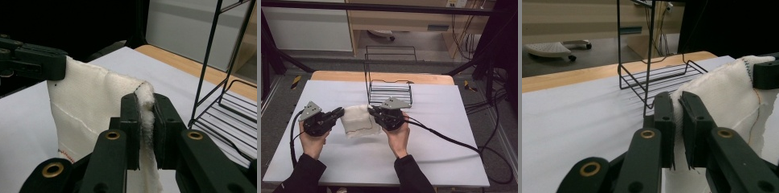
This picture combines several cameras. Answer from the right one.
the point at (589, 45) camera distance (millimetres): 1974
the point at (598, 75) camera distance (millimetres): 473
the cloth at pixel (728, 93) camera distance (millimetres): 126
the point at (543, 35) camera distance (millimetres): 1227
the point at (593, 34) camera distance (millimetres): 1395
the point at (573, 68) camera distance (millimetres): 1629
